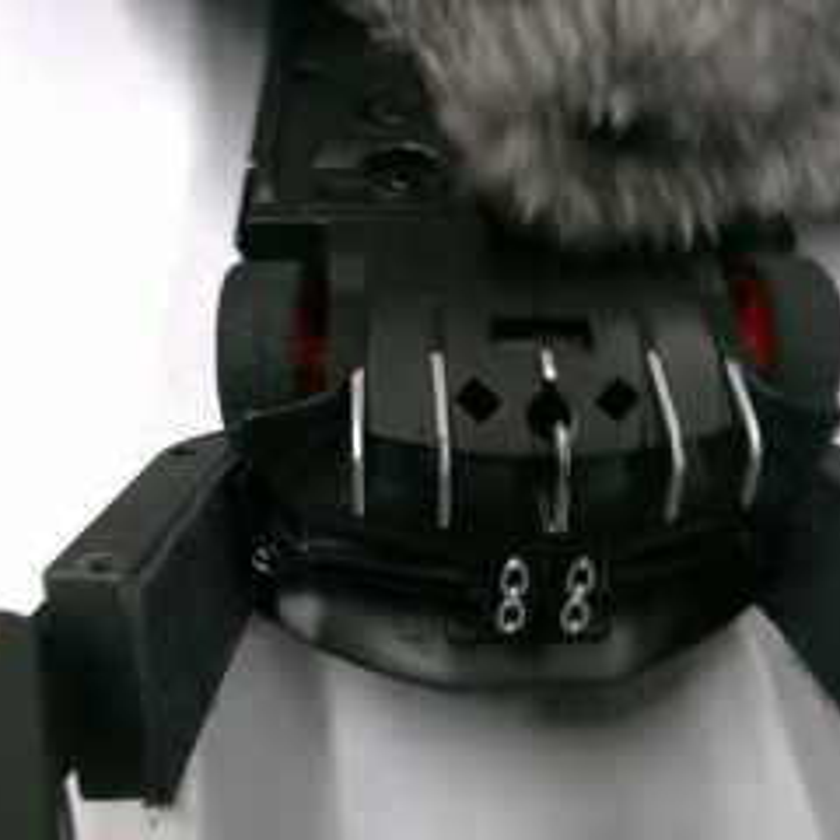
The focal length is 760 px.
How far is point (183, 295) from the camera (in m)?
0.129
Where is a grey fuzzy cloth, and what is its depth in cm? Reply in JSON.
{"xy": [649, 117], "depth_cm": 7.3}
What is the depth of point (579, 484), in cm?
6.9
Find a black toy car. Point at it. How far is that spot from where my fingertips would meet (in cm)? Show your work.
Where the fingertips would meet: pixel (493, 464), depth ≈ 11.2 cm
Black toy car: pixel (530, 421), depth ≈ 7.0 cm
Forward = object depth - fingertip depth = 7.0 - 11.2 = -4.2 cm
Right of the fingertips ≈ 0.0 cm
Down from the fingertips ≈ -0.6 cm
Distance = √(forward² + right² + down²) = √((-4.2)² + 0.0² + (-0.6)²) = 4.2 cm
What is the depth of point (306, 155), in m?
0.088
